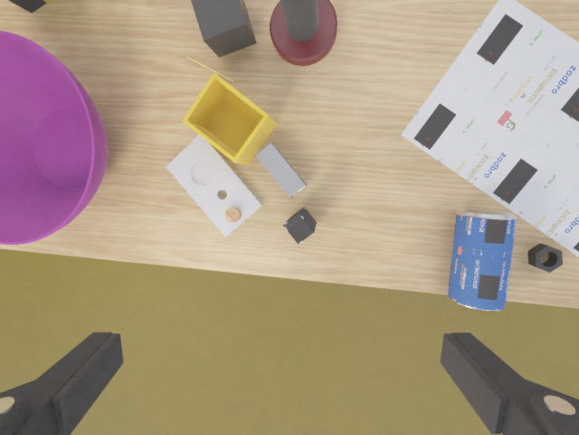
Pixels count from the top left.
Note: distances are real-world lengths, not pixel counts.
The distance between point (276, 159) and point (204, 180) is 12.1 cm.
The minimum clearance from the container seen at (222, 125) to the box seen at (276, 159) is 0.9 cm.
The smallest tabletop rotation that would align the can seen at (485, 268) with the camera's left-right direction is 88 degrees.
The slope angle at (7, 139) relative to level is 51 degrees.
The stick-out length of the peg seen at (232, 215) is 1.0 cm.
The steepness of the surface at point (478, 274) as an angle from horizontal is 26 degrees.
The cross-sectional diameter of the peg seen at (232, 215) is 2.2 cm.
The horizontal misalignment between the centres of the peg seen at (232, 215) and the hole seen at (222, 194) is 3.4 cm.
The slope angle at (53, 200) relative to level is 51 degrees.
